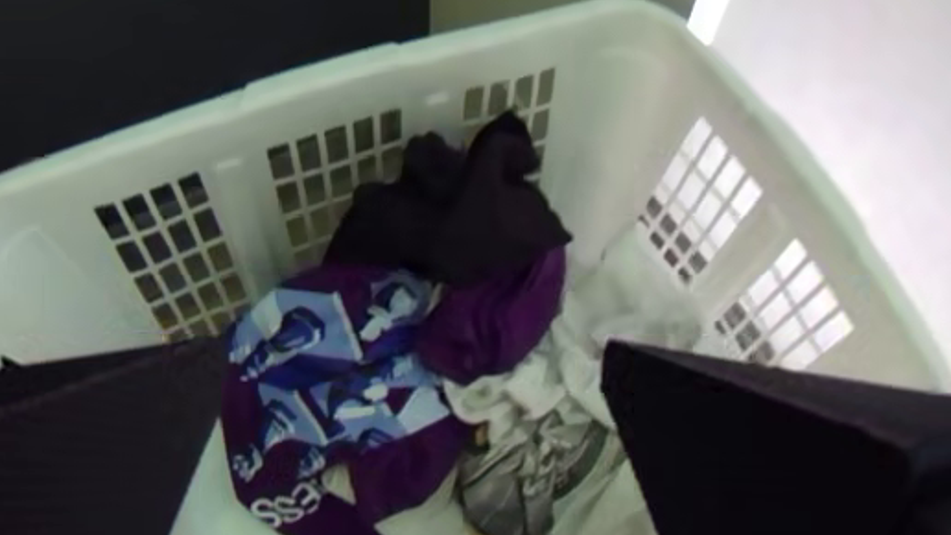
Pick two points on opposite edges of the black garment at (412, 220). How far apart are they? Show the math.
True span ~ 15.3 cm
Edge pixels: (328, 247), (532, 182)
Span in pixels = sqrt((532 - 328)**2 + (247 - 182)**2) = 214 px
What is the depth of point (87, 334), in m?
0.412
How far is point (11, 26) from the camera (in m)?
0.819
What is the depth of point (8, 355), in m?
0.329
